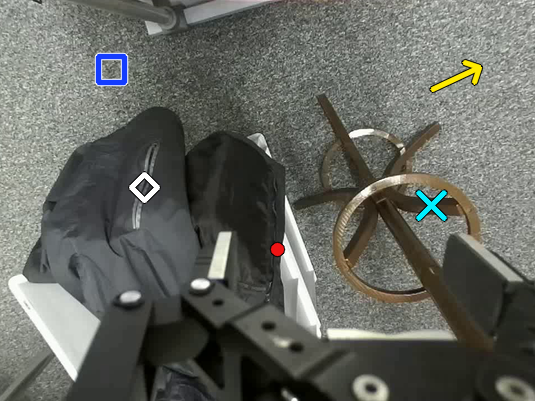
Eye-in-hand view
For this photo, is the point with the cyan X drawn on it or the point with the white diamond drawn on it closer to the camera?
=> The point with the white diamond drawn on it is in front.
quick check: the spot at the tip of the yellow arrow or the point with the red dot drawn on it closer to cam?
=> The closer one is the point with the red dot drawn on it.
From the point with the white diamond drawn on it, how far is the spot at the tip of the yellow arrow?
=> approx 1055 millimetres
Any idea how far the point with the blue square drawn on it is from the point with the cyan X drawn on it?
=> About 1053 millimetres.
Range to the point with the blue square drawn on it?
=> About 1238 millimetres.
